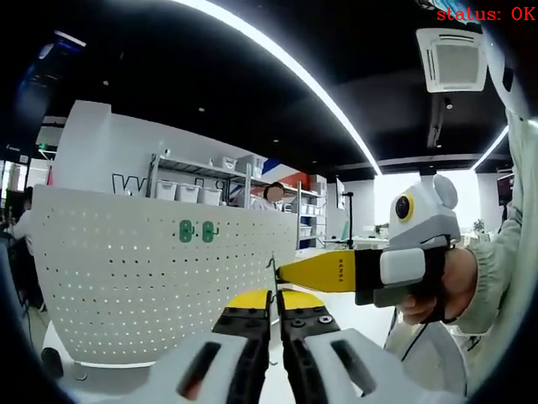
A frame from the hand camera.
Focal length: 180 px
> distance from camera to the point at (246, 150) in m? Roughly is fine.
3.7 m
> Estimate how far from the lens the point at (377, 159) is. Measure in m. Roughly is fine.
4.3 m
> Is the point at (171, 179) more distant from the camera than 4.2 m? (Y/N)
N
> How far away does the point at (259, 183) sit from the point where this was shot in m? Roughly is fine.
3.2 m
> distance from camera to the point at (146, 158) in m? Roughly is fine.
2.1 m
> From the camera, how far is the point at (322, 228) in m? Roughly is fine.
4.7 m
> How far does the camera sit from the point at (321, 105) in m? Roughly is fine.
2.5 m
